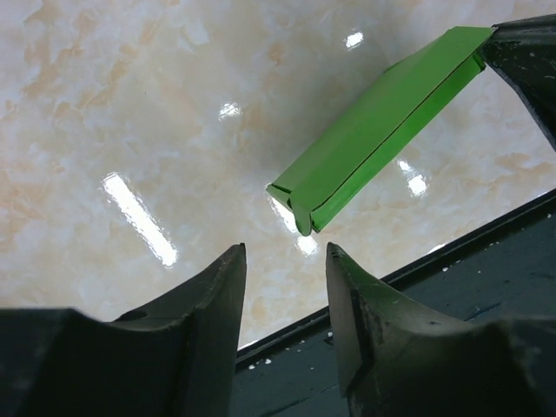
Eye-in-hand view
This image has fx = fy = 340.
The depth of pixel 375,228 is 29.2 cm.
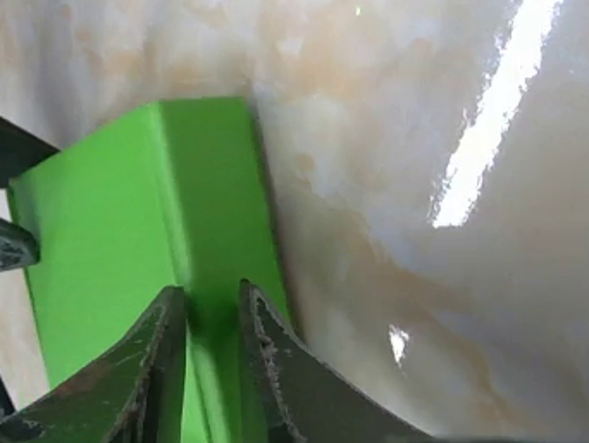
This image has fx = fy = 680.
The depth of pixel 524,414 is 12.2 cm.
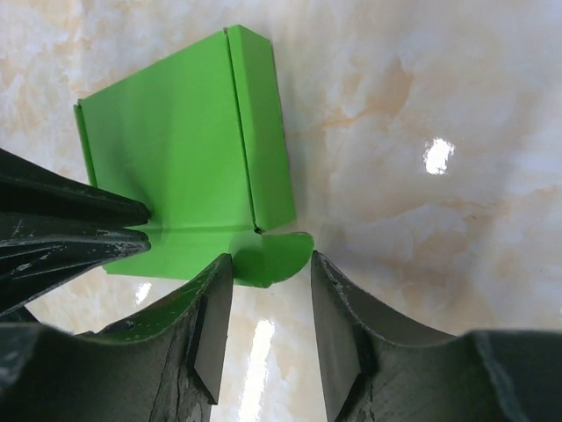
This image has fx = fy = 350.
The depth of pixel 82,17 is 22.8 cm.
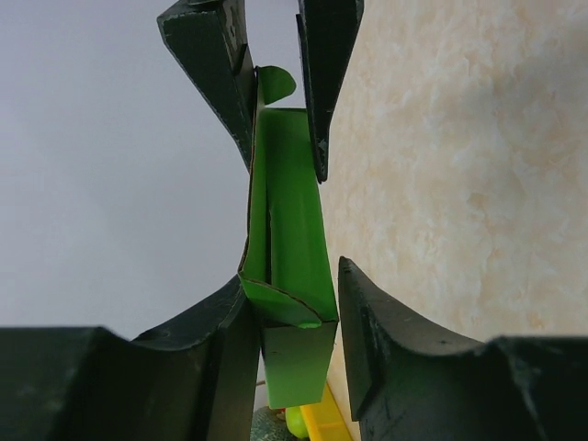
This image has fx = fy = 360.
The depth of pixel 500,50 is 31.5 cm.
